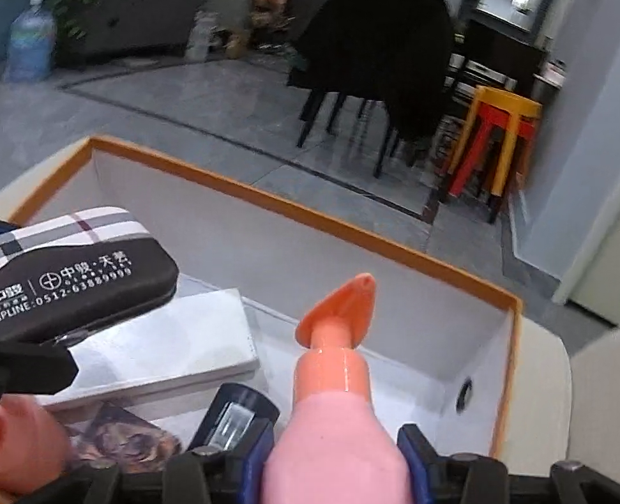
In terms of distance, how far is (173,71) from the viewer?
2.881 m

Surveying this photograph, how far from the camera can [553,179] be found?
159.5 centimetres

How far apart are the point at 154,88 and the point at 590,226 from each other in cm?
224.9

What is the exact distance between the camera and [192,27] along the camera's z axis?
130.39 inches

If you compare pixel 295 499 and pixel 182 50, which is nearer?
pixel 295 499

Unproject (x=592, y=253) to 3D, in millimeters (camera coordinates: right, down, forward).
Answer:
(1032, -25, 1550)

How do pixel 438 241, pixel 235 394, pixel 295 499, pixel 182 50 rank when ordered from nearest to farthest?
pixel 295 499, pixel 235 394, pixel 438 241, pixel 182 50

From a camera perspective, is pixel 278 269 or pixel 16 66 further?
pixel 16 66

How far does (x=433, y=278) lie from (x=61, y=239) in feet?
0.641

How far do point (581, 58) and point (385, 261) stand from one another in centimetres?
215.5

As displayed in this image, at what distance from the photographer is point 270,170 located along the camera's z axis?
187.3 cm

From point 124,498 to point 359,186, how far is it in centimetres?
195.4

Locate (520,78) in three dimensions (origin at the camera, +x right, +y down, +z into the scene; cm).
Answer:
(105.8, -93.1, 221.4)

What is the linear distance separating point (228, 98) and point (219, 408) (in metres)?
2.557

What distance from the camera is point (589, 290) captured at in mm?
1639

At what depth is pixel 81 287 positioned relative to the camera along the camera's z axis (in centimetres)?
16.2

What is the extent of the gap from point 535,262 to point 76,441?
175.1cm

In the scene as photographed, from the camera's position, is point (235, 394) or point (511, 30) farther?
point (511, 30)

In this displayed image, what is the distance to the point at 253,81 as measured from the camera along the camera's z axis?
3129mm

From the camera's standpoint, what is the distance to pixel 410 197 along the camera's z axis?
6.746 ft

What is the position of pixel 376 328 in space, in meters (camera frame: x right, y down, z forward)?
(0.045, 0.051, 0.319)

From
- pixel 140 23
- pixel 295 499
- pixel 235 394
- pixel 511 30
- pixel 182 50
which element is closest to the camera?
pixel 295 499

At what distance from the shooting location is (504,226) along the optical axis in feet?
6.698
